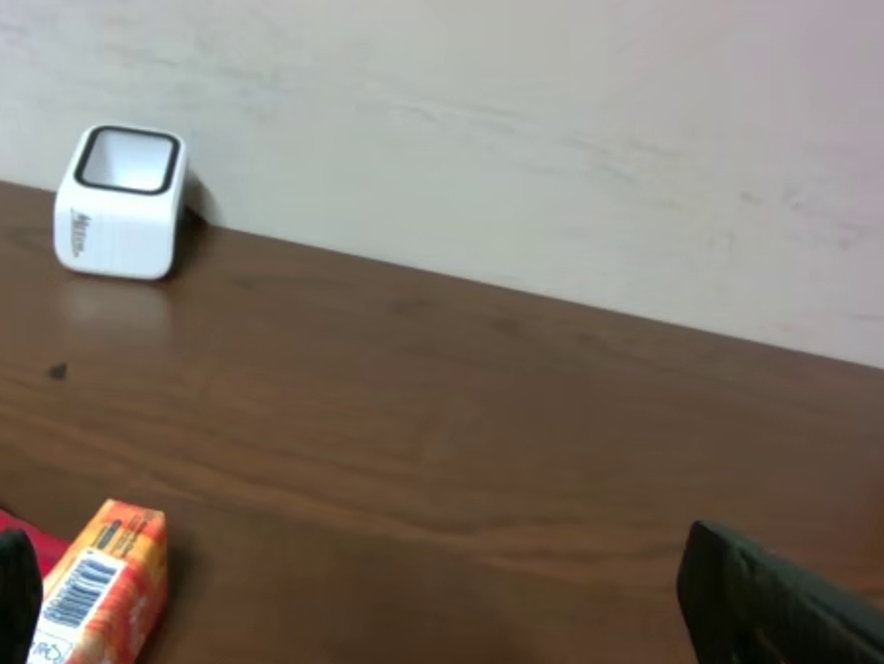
the package at (105, 600) left or right of hand	left
the package at (105, 600) forward offset from the gripper tips along the gripper's axis (cm)	8.3
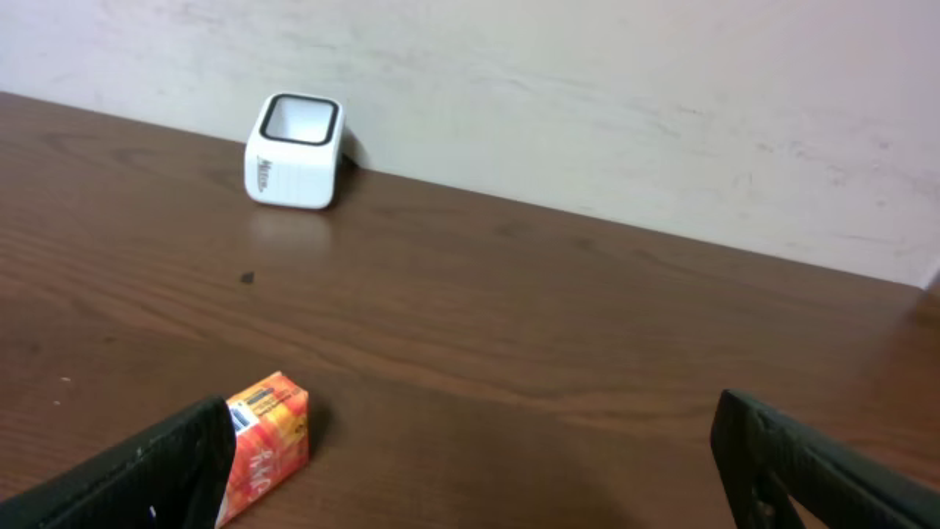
the orange box at (269, 406) left or right of hand	left
the orange box at (269, 406) forward offset from the gripper tips along the gripper's axis (cm)	10.1
